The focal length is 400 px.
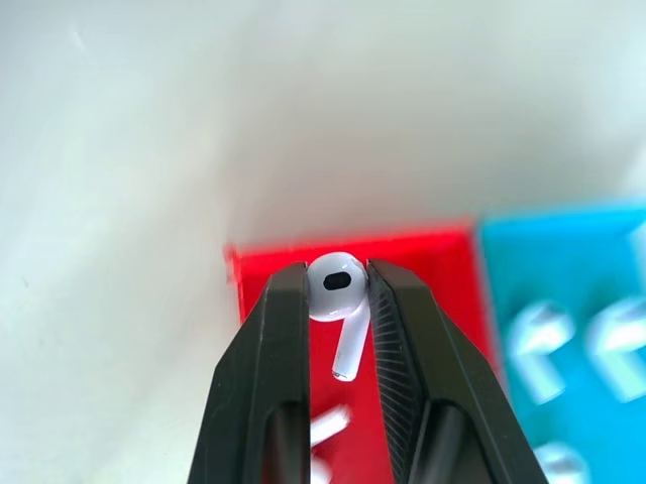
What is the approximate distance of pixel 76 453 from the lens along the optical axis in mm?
148

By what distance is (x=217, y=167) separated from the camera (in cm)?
16.6

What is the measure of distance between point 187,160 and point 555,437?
184 millimetres

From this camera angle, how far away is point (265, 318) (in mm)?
71

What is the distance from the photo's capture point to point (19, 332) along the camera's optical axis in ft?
0.507

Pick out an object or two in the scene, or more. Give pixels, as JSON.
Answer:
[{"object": "red tray", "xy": [403, 253]}]

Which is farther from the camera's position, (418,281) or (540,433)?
(540,433)

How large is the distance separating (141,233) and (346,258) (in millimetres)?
101

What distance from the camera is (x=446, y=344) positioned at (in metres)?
0.065

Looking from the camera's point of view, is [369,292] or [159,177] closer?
[369,292]

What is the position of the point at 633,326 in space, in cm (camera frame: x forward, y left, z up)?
(15.9, -12.8, -3.4)

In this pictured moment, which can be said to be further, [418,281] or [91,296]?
[91,296]

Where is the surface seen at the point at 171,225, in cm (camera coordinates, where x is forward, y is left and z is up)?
(16.2, 5.9, 0.7)

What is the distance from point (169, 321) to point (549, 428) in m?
0.154

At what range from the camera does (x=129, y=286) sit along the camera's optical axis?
158 mm

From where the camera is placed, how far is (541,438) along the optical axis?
5.99 inches

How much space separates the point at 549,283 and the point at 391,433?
0.121 metres

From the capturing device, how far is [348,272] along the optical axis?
9.7 cm
